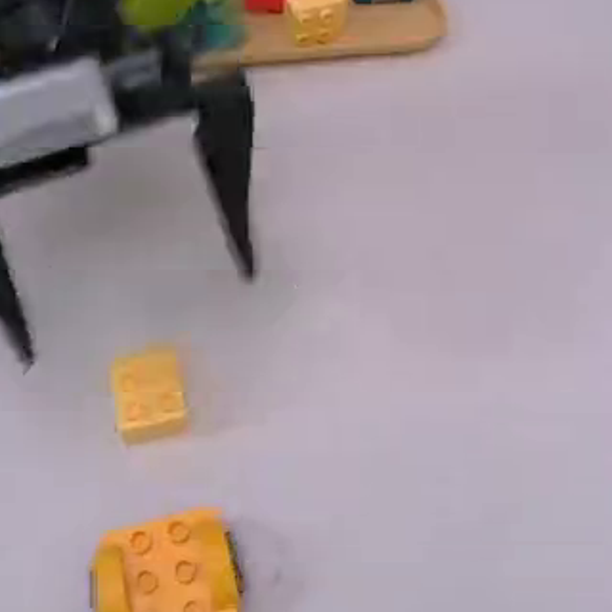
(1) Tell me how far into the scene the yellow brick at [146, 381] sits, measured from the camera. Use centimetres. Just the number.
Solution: 36
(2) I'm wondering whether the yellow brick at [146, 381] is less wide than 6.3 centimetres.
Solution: yes
